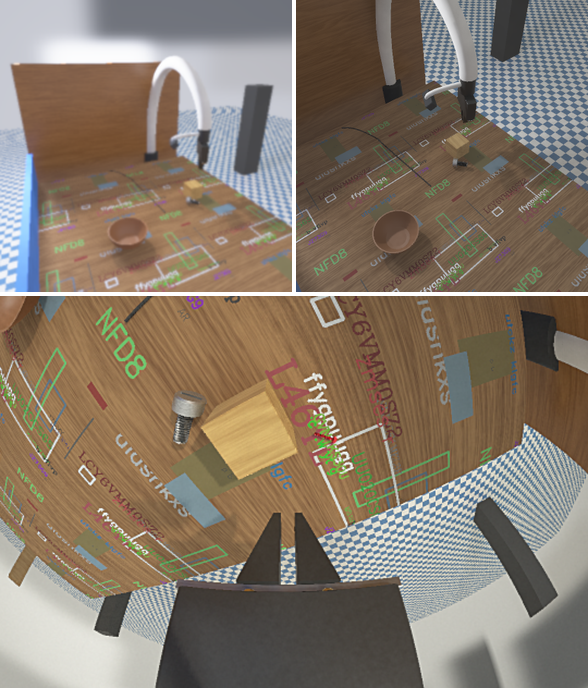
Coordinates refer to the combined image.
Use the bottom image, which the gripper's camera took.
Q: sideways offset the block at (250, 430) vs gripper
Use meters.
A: 0.026 meters to the left
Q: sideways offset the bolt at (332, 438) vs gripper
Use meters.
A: 0.046 meters to the right
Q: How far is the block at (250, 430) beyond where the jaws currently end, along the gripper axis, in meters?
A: roughly 0.055 meters
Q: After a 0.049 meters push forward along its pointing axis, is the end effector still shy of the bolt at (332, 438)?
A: yes
